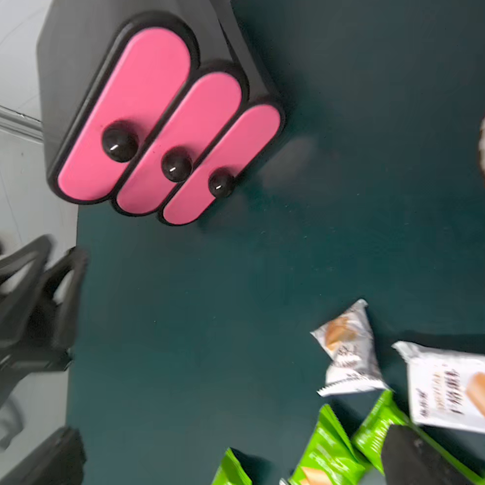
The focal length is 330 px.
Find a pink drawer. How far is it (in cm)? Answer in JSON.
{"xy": [208, 107], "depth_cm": 30.5}
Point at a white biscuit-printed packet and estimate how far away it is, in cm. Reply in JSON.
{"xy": [345, 336], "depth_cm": 25.7}
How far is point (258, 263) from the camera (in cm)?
35.8
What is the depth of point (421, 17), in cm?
27.7
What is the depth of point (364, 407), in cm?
26.7
